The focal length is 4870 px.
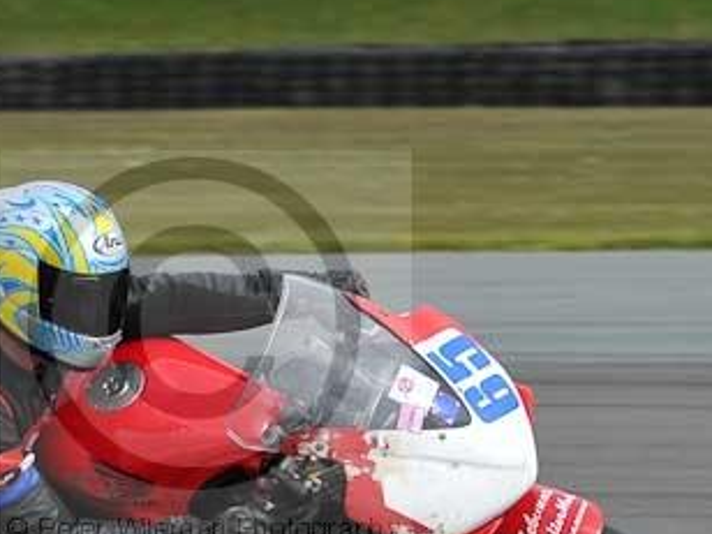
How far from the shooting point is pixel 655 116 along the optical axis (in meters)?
42.0

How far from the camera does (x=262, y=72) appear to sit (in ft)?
149

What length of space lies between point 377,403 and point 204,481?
1.47 ft

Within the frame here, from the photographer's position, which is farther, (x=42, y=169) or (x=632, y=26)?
(x=632, y=26)

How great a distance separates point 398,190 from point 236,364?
2329 centimetres

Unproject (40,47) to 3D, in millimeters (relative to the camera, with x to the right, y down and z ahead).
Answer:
(-3971, -2765, 61280)

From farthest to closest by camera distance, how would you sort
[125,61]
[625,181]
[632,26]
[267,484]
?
[632,26]
[125,61]
[625,181]
[267,484]

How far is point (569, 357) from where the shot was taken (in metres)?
21.1

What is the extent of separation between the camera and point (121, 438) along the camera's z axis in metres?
11.3

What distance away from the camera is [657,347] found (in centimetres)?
2128

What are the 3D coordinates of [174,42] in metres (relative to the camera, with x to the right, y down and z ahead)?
(-2.27, -2.80, 60.90)

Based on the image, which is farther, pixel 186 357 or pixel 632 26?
pixel 632 26

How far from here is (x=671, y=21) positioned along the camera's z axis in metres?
58.4

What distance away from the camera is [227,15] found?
210ft

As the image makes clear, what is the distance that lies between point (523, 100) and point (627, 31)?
13999 mm

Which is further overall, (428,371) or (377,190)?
(377,190)

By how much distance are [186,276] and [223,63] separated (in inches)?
1343

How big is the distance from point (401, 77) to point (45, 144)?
4.42 metres

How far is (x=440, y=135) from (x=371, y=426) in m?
29.8

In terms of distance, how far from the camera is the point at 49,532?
11248mm

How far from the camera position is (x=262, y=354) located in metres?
11.3

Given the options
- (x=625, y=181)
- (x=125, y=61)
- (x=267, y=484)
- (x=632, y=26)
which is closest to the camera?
(x=267, y=484)

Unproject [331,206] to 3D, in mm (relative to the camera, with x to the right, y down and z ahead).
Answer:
(-171, -423, 34337)
